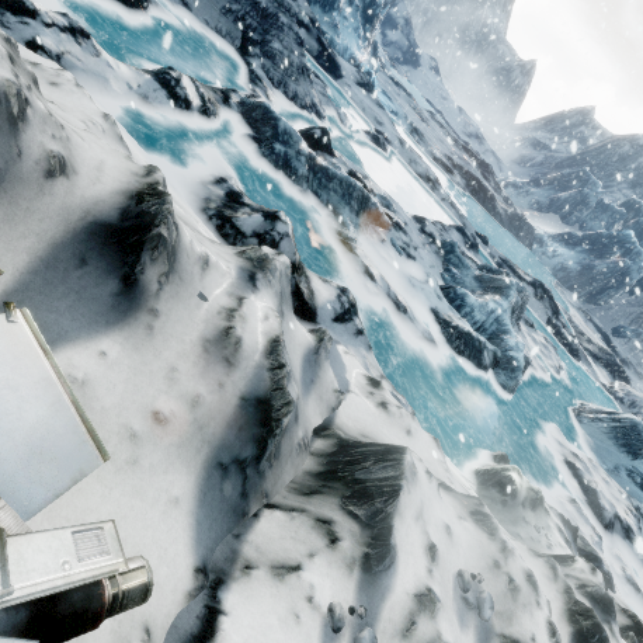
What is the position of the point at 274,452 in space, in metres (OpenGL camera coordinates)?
(-0.32, -0.85, -2.95)

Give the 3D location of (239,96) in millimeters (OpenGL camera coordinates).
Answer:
(-1616, 4388, -8507)

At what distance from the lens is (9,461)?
160cm

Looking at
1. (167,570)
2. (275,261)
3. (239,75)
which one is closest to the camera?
(167,570)

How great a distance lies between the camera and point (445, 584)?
2879mm

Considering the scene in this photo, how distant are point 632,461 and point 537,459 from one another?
197 inches

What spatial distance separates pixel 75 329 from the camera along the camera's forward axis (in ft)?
7.86

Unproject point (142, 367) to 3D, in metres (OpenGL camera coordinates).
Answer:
(-1.06, -0.27, -2.59)

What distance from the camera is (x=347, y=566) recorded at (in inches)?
103

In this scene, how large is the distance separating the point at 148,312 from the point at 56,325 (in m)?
0.58

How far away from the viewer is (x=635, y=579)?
29.3 ft

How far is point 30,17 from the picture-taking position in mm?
4775

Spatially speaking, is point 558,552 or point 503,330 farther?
point 503,330

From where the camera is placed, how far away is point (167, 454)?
2418 millimetres

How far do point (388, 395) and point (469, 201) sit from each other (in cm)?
2532

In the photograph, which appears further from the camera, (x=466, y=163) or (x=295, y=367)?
(x=466, y=163)

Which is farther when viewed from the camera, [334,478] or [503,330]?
[503,330]

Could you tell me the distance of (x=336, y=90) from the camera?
708 inches

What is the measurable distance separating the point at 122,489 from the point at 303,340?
7.56 feet

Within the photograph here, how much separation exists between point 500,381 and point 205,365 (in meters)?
8.47

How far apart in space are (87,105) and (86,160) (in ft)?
5.39

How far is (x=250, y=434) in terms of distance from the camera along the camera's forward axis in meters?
2.85

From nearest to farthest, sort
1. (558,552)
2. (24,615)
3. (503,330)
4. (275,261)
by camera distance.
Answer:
(24,615) → (275,261) → (558,552) → (503,330)
